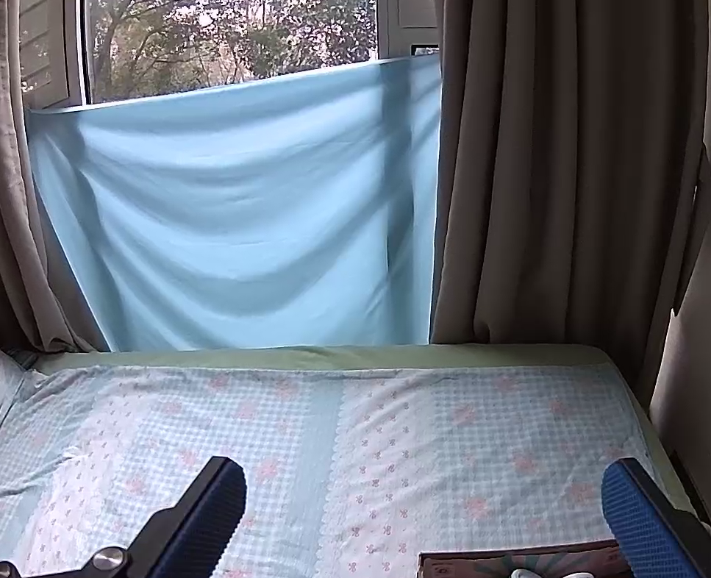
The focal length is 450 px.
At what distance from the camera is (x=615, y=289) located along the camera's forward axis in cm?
80.5

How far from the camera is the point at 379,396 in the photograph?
745 mm

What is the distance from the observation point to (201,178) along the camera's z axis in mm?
964

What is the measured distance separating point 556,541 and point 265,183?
0.861m

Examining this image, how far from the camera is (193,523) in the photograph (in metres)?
0.082

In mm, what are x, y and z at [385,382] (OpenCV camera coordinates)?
(51, 161, 775)

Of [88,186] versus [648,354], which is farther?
[88,186]

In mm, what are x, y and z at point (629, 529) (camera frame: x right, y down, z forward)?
(64, 57, 82)

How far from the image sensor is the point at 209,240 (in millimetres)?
1029

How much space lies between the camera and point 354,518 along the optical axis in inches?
21.43

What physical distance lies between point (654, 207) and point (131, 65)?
3.806 ft

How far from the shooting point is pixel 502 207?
76.2cm

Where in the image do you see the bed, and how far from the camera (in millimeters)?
(309, 424), 709 millimeters

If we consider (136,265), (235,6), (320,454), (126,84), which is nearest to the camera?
(320,454)

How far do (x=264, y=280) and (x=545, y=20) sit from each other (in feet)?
2.643

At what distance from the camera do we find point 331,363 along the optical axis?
83.9 cm

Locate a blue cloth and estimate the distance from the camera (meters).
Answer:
(236,218), 1.000 meters

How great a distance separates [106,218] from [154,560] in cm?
115.5

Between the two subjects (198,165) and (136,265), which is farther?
(136,265)
